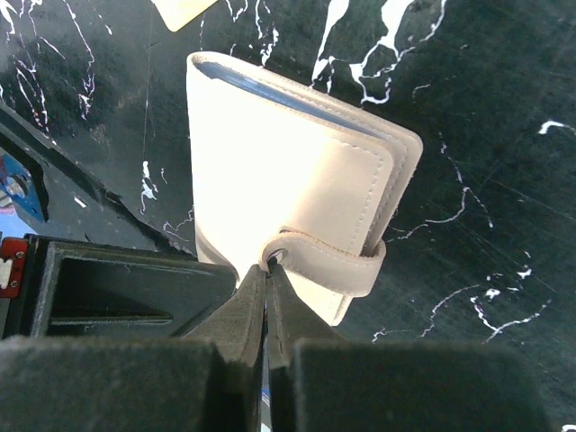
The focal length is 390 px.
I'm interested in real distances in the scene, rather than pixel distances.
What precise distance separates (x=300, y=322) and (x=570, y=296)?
0.084m

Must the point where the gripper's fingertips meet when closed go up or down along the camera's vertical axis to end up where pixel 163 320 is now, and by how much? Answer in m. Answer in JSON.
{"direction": "down", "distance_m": 0.021}

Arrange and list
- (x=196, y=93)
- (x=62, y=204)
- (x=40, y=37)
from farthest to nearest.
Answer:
(x=62, y=204)
(x=40, y=37)
(x=196, y=93)

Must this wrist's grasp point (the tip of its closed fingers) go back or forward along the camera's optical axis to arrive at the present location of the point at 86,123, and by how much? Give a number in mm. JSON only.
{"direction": "forward", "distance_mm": 52}

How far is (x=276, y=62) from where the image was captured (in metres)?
0.122

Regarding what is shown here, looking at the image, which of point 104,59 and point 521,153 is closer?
point 521,153

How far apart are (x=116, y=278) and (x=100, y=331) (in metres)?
0.020

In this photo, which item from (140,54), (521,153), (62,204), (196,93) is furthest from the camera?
(62,204)

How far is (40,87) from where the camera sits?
0.675ft

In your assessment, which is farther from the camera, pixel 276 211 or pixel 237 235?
pixel 237 235

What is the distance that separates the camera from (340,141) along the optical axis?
0.358ft

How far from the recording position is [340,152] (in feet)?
0.364

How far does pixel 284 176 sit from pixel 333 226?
0.023 m

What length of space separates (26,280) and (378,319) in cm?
13.5

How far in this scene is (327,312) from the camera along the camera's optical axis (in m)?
0.159

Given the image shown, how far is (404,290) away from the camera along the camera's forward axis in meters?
0.150

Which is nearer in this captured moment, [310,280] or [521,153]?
[521,153]

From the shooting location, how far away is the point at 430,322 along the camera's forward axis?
0.152 m

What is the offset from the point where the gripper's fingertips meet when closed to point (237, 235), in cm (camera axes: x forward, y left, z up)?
(1.2, 1.3, 1.3)

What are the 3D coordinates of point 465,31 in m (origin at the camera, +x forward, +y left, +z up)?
(0.091, -0.041, 0.042)

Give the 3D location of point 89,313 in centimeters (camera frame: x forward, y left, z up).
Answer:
(13.3, 7.0, -3.4)

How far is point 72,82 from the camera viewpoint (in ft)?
0.613

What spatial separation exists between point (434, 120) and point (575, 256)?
5.3 cm

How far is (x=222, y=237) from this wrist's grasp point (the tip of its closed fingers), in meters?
0.030

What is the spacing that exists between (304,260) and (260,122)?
50mm

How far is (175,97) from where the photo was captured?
0.509 ft

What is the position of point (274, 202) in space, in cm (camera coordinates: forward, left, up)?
(13.7, 0.5, 0.5)
